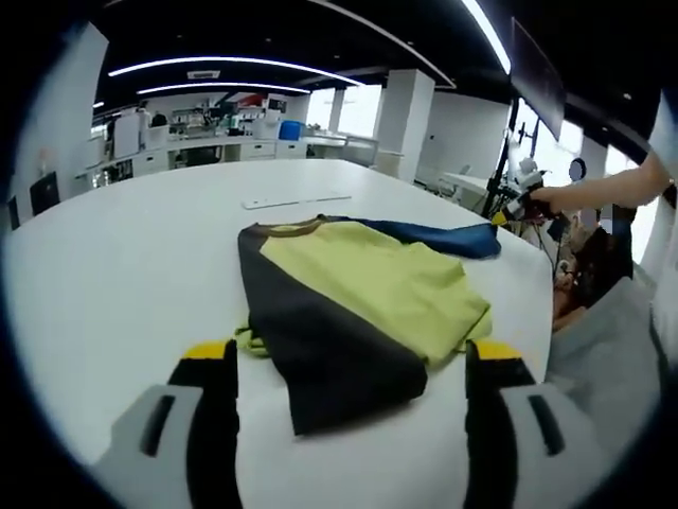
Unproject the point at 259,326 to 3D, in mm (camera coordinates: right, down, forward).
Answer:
(-80, 68, 178)

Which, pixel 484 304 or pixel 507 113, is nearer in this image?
pixel 484 304

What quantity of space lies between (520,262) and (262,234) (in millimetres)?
594

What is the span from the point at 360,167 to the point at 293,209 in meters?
0.755

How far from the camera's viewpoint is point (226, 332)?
0.600ft

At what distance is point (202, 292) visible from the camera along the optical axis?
0.715ft

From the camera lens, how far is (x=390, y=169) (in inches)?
158.86

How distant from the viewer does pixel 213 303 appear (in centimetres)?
20.9

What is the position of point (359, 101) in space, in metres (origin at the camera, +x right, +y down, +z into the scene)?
(0.307, -4.306, 5.460)

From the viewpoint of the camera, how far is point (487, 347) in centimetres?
8.8

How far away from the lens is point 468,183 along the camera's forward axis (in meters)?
2.005

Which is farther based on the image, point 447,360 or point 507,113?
point 507,113

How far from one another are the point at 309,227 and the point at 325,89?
25.499 ft

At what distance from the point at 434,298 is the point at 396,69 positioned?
5.323 metres

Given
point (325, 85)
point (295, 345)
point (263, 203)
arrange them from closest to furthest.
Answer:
point (295, 345) < point (263, 203) < point (325, 85)

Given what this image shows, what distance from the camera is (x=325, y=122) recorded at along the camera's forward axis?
633.6 centimetres

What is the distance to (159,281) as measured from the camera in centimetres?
20.9

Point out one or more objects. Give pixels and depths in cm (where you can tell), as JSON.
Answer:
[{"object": "large white desk", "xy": [117, 244]}, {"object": "blue sleeve", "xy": [445, 235], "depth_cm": 43.6}, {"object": "garment", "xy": [360, 308]}, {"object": "thin pale flat strip", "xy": [297, 199], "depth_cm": 53.1}]
